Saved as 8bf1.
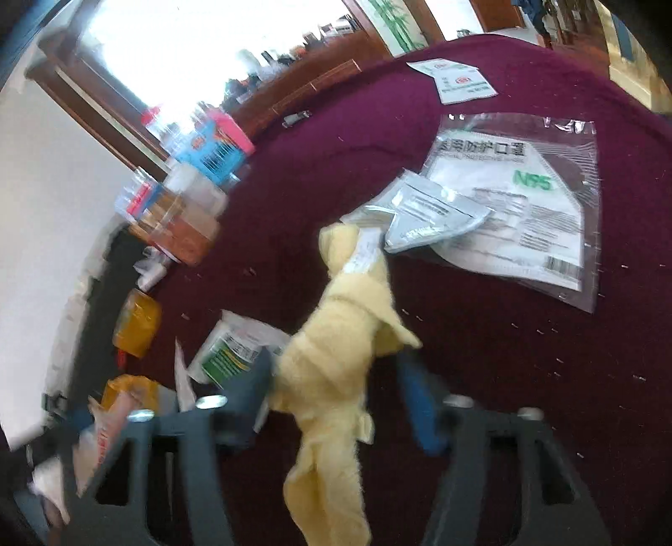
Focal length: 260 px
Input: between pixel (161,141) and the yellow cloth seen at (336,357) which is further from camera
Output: pixel (161,141)
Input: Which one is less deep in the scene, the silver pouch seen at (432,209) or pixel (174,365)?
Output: the silver pouch seen at (432,209)
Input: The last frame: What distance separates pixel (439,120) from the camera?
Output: around 207 mm
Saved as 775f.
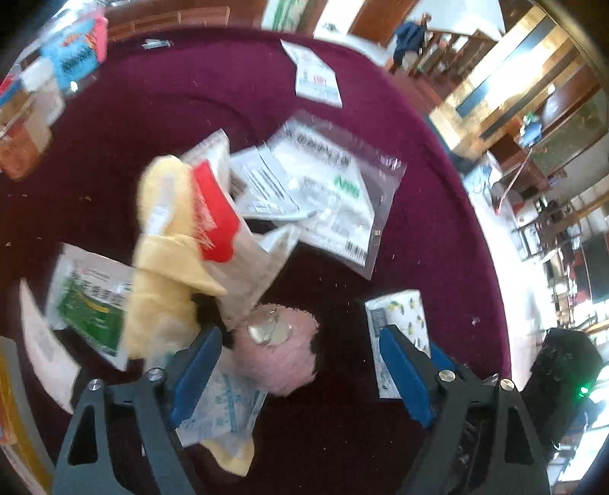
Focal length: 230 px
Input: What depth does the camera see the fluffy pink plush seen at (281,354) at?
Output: around 120 mm
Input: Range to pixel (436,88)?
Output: around 1841 mm
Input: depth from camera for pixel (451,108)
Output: around 1342 mm
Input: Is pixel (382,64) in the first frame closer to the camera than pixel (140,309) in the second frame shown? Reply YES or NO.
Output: NO
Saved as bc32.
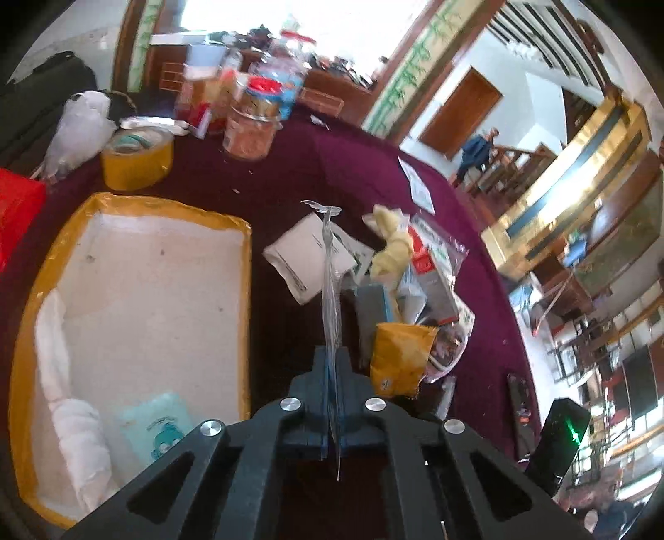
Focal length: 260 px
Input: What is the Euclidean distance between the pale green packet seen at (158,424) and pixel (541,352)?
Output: around 3168 mm
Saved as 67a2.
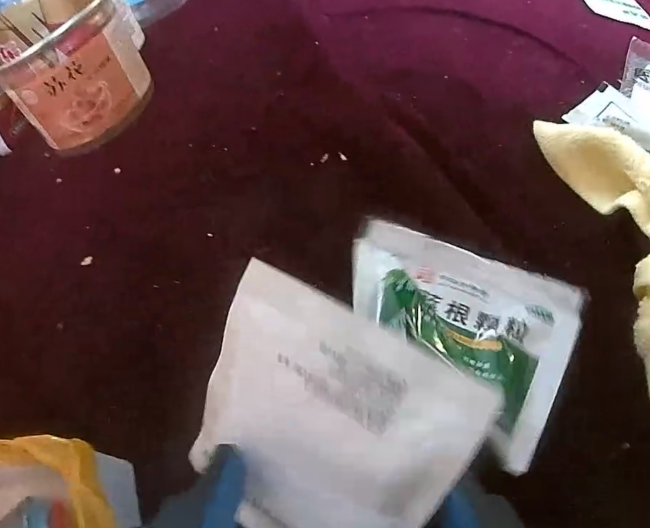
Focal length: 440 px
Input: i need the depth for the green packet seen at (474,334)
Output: around 133 mm
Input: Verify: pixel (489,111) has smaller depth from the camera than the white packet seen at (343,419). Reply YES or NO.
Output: NO
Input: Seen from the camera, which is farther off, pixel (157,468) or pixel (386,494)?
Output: pixel (157,468)
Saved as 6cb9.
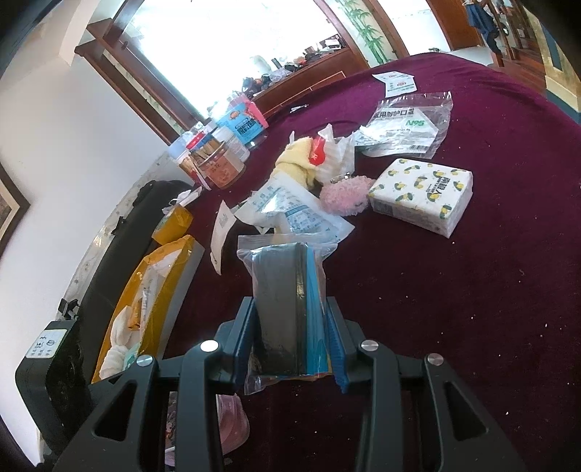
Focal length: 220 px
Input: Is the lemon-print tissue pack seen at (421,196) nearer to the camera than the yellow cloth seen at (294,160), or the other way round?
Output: the lemon-print tissue pack
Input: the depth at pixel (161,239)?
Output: around 457 mm
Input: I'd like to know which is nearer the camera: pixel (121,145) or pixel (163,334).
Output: pixel (163,334)
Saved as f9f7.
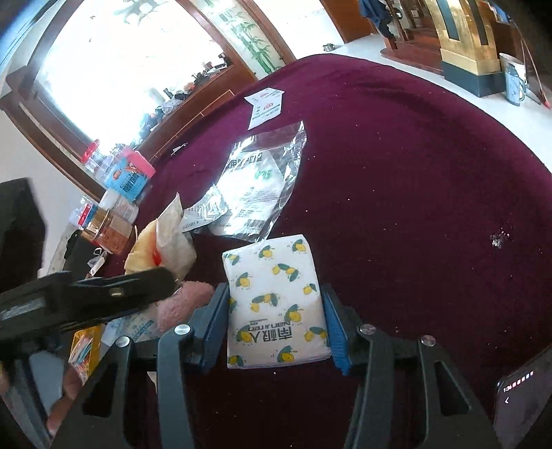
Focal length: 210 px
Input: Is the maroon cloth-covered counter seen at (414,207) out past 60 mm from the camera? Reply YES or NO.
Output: YES
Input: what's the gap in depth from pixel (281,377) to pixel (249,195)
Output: around 105 mm
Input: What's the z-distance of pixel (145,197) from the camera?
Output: around 491 mm
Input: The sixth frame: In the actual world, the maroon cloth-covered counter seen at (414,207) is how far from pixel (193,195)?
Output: around 293 mm
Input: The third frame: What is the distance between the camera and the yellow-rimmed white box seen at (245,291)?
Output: around 199 mm
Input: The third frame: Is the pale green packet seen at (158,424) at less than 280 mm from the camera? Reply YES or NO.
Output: YES
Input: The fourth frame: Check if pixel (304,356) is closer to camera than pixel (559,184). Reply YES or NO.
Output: YES
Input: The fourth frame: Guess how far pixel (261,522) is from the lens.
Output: around 111 mm
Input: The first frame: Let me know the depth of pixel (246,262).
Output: around 252 mm
